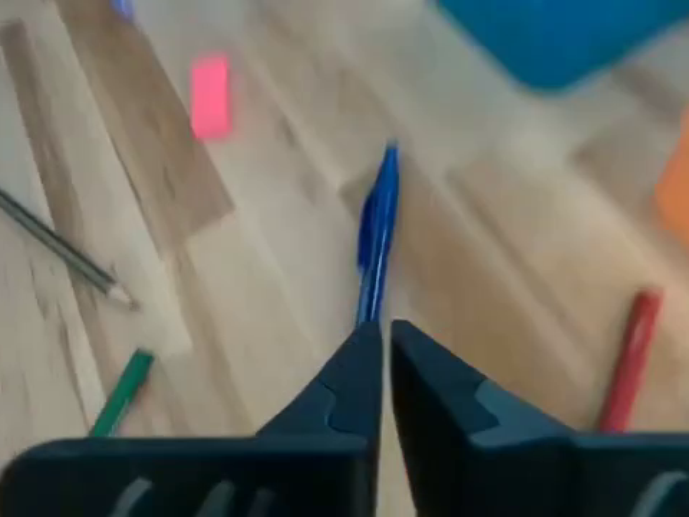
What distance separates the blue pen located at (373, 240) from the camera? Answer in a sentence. Seen from the camera, the blue pen located at (373, 240) lies at a depth of 19.7 cm.
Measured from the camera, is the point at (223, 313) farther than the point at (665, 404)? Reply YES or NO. YES.
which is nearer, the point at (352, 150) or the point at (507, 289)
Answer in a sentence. The point at (352, 150) and the point at (507, 289) differ in depth, and the closer of them is the point at (507, 289).
